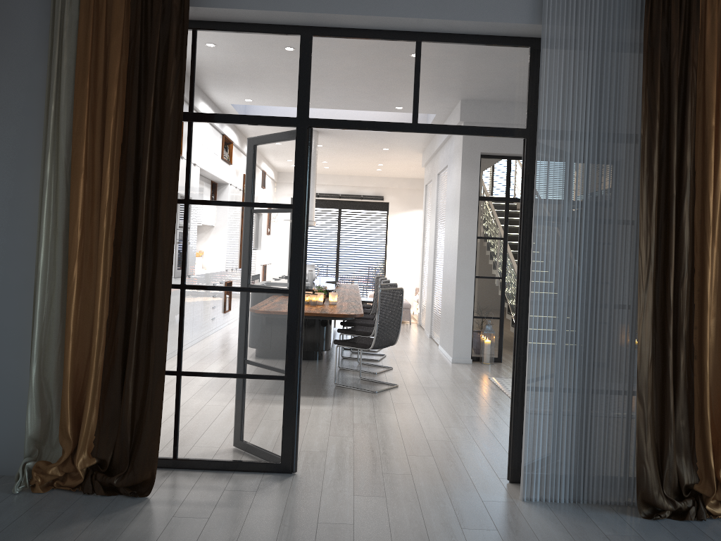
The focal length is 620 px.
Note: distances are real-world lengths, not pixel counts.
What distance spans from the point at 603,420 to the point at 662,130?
5.43ft

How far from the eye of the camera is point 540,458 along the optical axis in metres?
3.52

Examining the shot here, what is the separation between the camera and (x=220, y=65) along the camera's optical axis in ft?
12.3

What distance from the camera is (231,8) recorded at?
11.6 feet

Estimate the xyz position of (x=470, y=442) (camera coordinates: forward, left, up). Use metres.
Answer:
(4.59, -0.81, -1.38)

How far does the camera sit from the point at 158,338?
3344 millimetres

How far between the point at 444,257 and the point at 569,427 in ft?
18.4

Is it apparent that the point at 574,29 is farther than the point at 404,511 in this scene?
Yes

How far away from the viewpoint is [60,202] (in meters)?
3.46

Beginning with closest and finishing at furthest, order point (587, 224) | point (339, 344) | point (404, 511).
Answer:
point (404, 511), point (587, 224), point (339, 344)

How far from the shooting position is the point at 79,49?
11.4 ft

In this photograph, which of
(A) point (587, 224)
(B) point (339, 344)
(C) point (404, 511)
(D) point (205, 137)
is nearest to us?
(C) point (404, 511)

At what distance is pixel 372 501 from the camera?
3.40 m

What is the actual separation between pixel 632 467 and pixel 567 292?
105 cm

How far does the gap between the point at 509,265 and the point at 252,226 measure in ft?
22.4

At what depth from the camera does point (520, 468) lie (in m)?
3.78

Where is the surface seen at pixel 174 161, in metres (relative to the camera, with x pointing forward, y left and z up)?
(3.40, 1.01, 0.50)

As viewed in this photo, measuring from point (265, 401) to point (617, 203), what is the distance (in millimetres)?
2360

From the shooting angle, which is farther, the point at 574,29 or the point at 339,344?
the point at 339,344

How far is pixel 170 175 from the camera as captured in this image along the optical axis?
11.1ft

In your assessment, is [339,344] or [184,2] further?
[339,344]

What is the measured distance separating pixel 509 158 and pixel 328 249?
29.7 feet

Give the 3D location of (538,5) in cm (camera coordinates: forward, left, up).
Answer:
(357, -102, 142)
